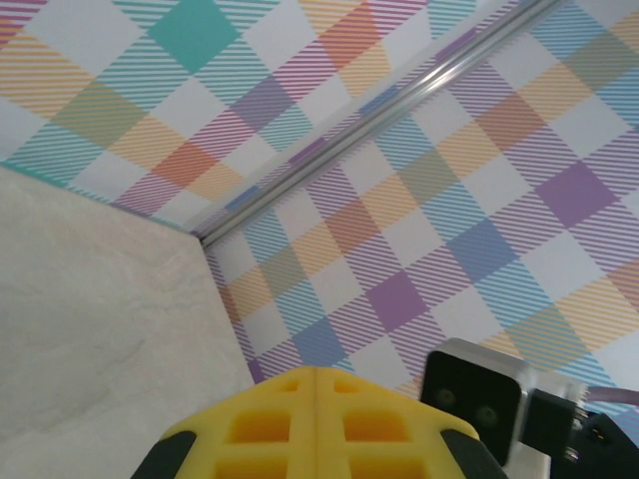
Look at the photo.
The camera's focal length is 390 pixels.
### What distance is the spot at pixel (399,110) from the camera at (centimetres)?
The spot at pixel (399,110) sits about 79.5 centimetres away.

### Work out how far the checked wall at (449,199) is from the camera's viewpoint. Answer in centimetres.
The checked wall at (449,199) sits about 73.4 centimetres away.

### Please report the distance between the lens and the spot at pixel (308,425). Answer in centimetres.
About 6.5 centimetres.

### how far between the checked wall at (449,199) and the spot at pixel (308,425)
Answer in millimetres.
Estimated: 725 millimetres.

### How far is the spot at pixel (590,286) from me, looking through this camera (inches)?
Estimated at 24.3 inches.

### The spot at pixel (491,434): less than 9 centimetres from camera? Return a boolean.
false

